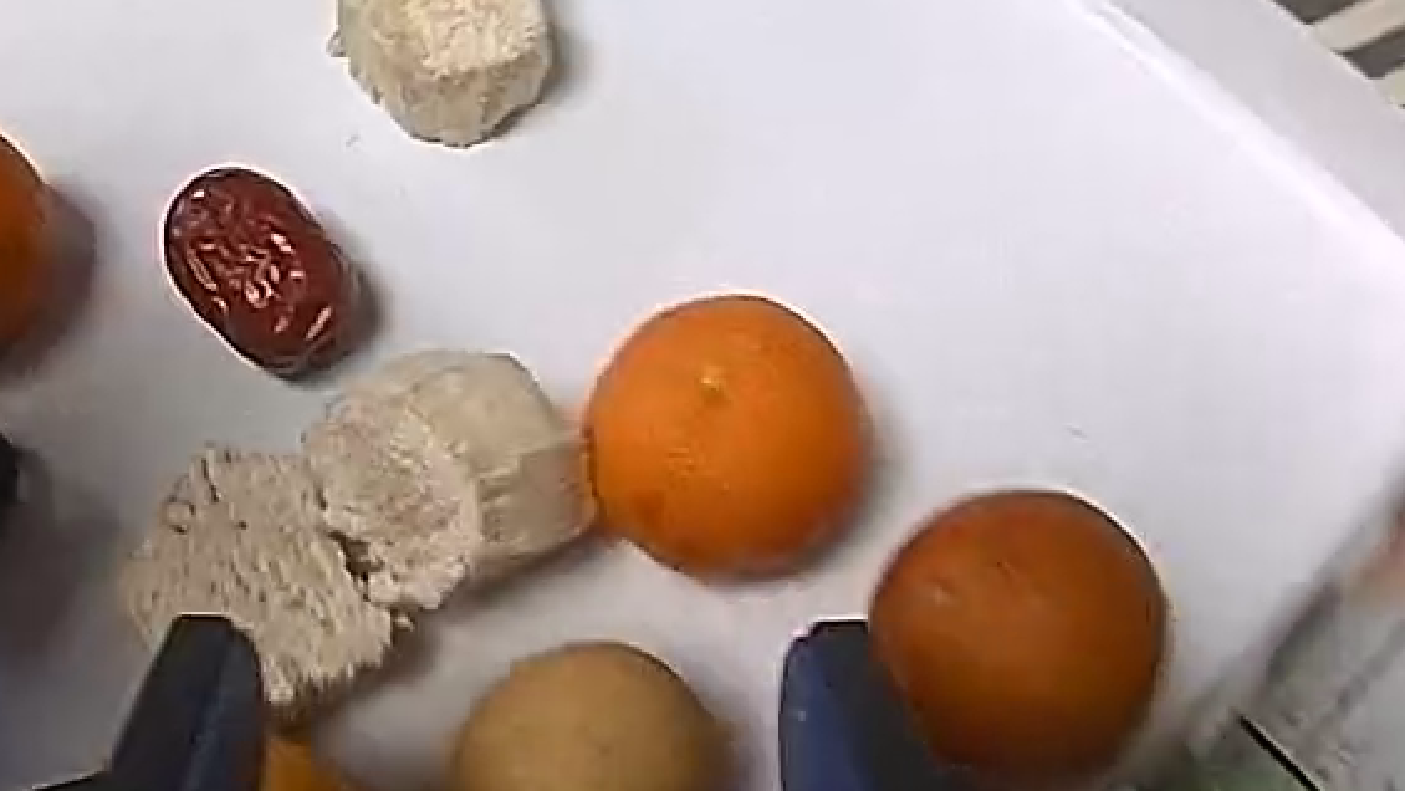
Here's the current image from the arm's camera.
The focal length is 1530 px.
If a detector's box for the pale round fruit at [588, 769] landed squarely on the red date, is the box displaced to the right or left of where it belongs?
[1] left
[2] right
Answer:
1
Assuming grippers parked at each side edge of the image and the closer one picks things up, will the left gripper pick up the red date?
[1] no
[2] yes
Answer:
2
